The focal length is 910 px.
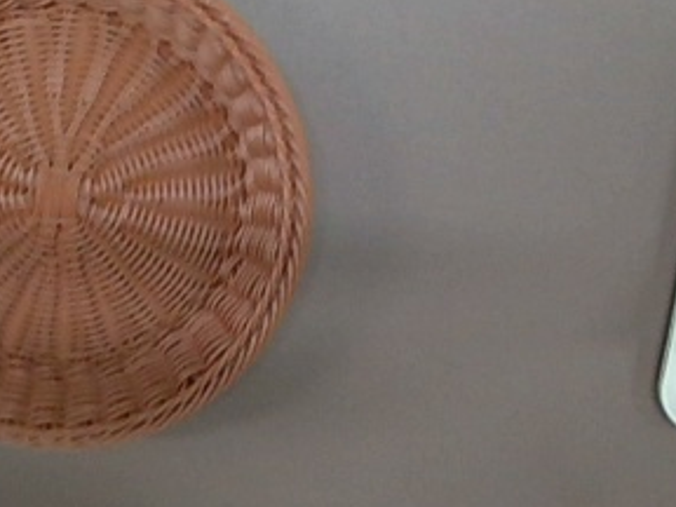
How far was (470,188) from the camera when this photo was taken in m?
0.582

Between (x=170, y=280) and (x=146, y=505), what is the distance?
16.3cm

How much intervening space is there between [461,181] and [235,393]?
0.197 meters

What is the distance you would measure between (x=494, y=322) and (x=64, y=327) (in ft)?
0.899

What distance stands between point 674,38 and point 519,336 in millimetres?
205

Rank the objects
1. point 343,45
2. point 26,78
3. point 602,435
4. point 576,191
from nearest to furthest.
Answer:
1. point 26,78
2. point 343,45
3. point 576,191
4. point 602,435

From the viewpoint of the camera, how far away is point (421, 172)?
0.575 m

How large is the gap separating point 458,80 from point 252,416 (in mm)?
249

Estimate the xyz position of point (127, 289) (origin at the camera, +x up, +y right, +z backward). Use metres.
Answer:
(-0.022, -0.130, -0.549)

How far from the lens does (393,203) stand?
22.70 inches

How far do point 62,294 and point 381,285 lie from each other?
20.1 cm

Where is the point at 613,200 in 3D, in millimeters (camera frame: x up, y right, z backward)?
(33, 171, -597)

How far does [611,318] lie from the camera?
615 millimetres

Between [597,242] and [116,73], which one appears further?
[597,242]

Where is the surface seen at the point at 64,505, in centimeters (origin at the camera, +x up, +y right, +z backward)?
(-17.0, -18.4, -59.2)

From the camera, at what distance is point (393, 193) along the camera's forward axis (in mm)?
575

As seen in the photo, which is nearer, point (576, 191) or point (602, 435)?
point (576, 191)

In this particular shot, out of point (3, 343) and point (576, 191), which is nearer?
point (3, 343)

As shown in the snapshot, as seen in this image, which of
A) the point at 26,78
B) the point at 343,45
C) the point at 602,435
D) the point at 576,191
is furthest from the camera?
the point at 602,435

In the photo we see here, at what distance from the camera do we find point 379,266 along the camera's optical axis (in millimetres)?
585

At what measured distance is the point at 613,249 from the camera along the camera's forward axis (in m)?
0.604

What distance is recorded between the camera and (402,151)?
1.871 ft

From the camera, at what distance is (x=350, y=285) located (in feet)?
1.919
